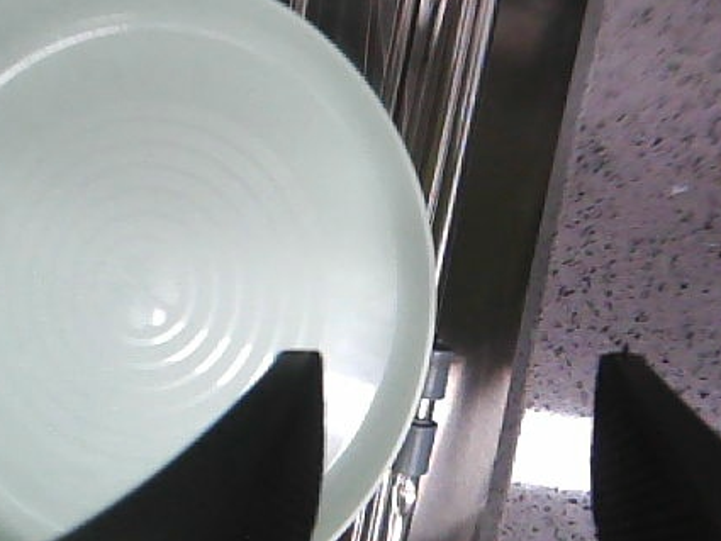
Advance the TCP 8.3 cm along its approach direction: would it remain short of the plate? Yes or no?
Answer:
yes
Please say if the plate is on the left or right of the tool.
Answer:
left
